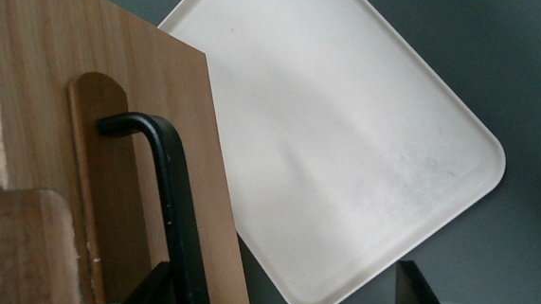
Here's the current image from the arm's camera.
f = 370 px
**Question:** What's the image-vertical offset of the handle at <175, 208> from the gripper's line in the wrist camera, in centimetres? Digits only. Positive means up.
**Answer:** +3.2

**Question:** The tray at <332, 123> is how far from the camera, in centimetres? Digits only.
**Answer:** 39.0

**Question:** Before approaching the tray at <332, 123>, how far must I move horizontally and vertically to be lined up, in centimetres? Digits only. Count left and up as positive.
**Answer:** (-3.4, +4.3)

